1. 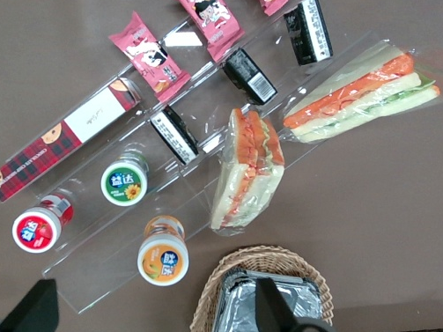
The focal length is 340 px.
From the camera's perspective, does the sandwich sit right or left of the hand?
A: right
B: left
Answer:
A: right
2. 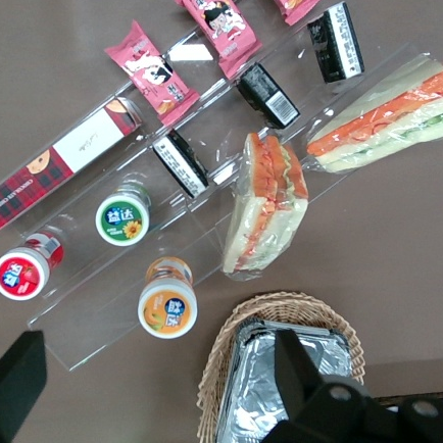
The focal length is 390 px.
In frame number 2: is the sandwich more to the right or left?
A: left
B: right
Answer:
B: right
